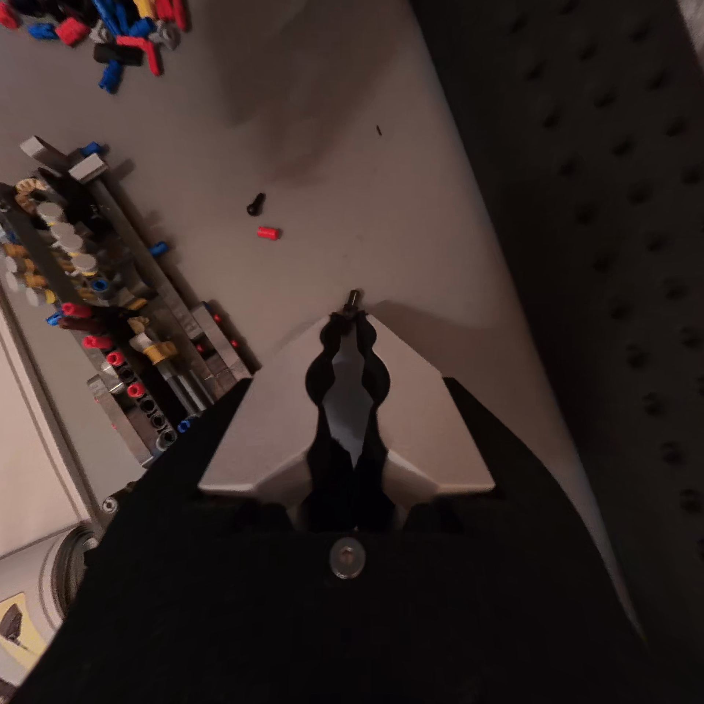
range to the point at (400,136)	15 centimeters.
the point at (611,112) observed depth	12 centimeters.
camera-to-point at (205,677) distance	4 centimeters.
the point at (357,278) camera range	15 centimeters.
dist the point at (133,583) to the point at (400,136)	19 centimeters.
